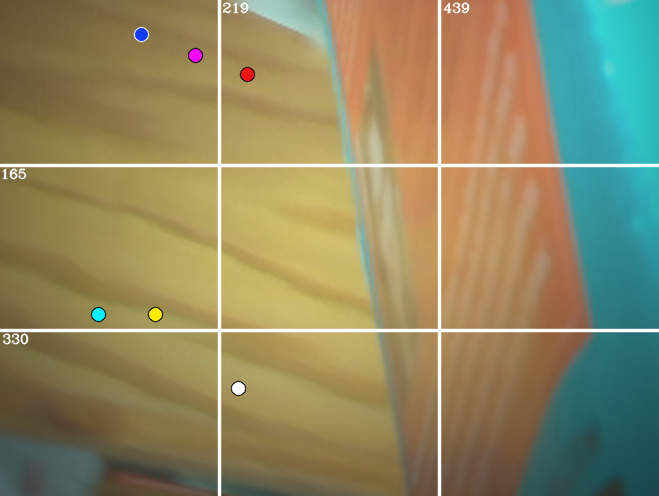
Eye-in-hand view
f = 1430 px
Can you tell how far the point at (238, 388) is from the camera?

I'd say 638mm.

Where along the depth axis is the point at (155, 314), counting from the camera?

The depth is 640mm.

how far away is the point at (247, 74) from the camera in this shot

Close to 723mm.

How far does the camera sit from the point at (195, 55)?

716mm, roughly.

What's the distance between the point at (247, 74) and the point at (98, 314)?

Best guess: 161mm.

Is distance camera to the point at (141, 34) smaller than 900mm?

yes

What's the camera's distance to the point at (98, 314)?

Roughly 630mm from the viewpoint.

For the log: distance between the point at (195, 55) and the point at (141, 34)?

Around 30mm.

